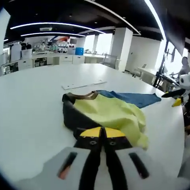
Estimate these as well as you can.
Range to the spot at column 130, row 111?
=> 24.5 centimetres
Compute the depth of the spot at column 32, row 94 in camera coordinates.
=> 31.5 centimetres
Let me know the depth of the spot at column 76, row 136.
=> 18.0 centimetres
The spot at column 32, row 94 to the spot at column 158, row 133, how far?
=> 54.5 centimetres
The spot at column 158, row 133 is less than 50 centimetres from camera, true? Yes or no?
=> yes
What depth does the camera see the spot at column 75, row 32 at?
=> 554.8 centimetres
